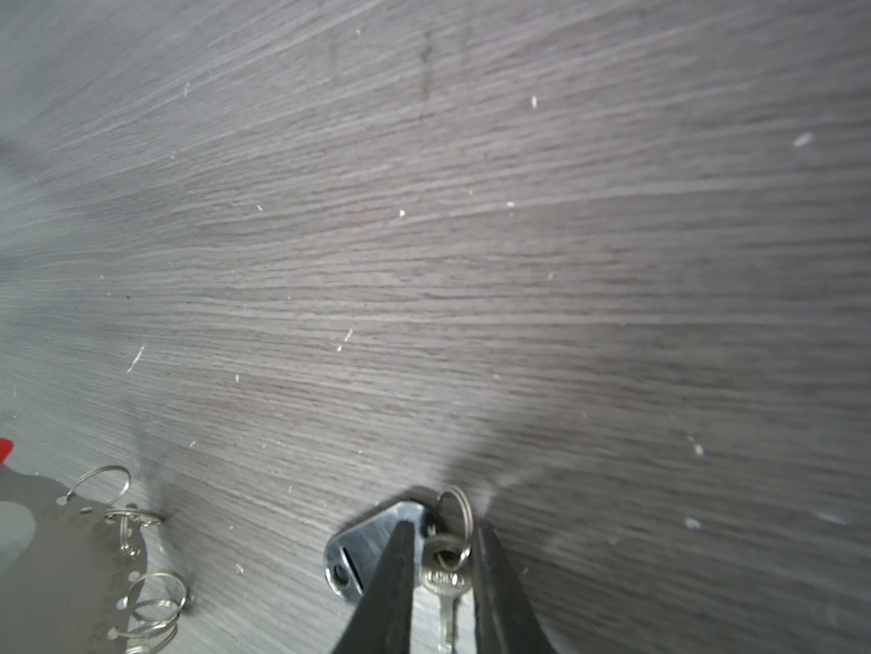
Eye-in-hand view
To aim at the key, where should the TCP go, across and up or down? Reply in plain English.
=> I'd say 0.0 inches to the right and 0.4 inches down.
